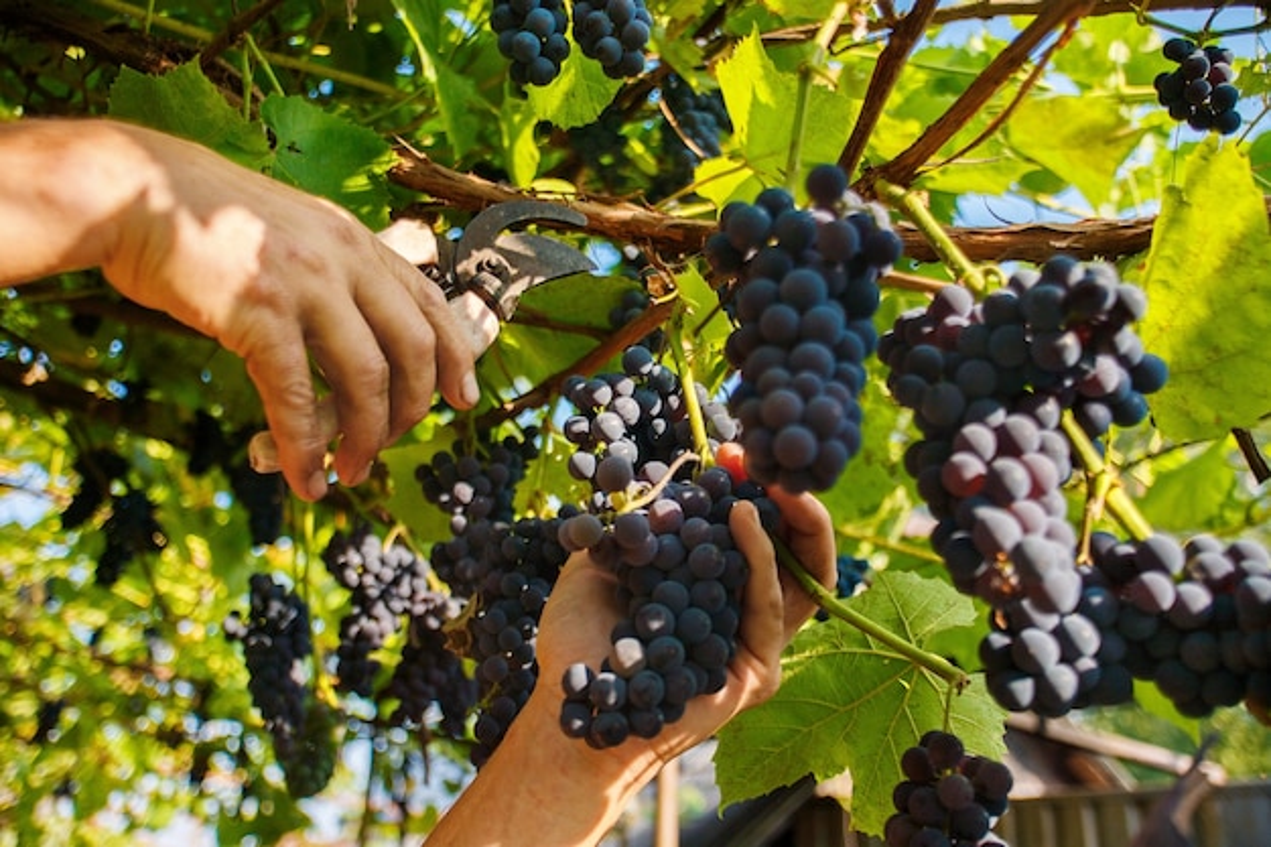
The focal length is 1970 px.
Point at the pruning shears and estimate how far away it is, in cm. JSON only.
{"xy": [472, 281], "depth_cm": 98.2}
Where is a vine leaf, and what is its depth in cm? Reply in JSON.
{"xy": [857, 703], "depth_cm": 98.5}
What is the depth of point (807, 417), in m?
0.687
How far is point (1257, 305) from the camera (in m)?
0.798
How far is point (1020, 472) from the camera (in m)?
0.691
